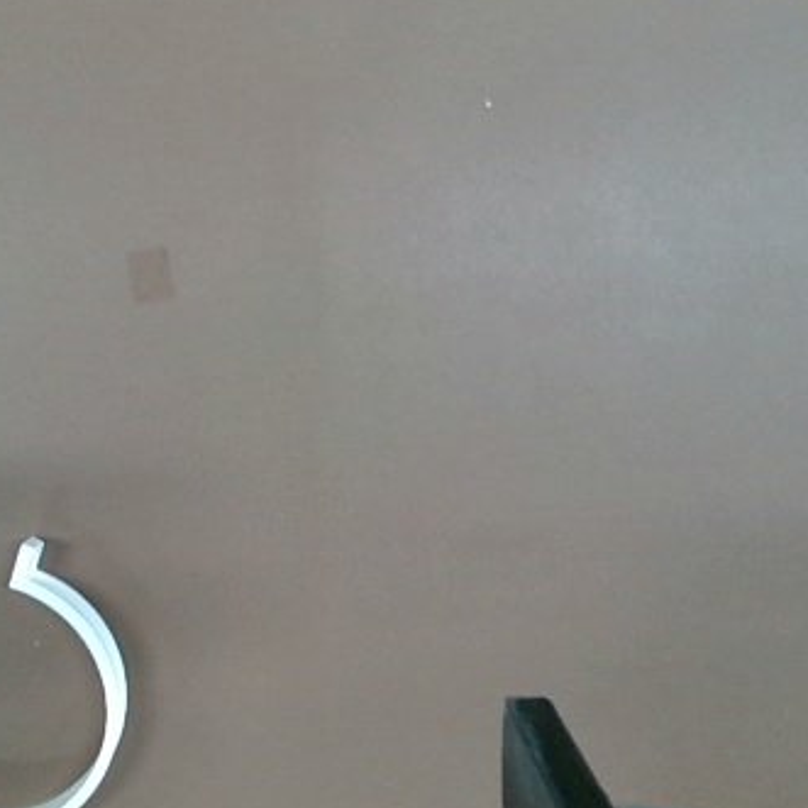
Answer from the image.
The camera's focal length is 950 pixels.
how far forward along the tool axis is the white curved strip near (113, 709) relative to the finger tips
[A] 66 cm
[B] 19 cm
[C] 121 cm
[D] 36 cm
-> [D] 36 cm
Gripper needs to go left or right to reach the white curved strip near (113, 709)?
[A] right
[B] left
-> [B] left
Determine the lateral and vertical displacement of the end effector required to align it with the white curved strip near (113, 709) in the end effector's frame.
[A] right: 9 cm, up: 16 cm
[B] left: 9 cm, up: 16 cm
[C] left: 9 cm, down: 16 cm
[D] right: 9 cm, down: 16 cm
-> [C] left: 9 cm, down: 16 cm
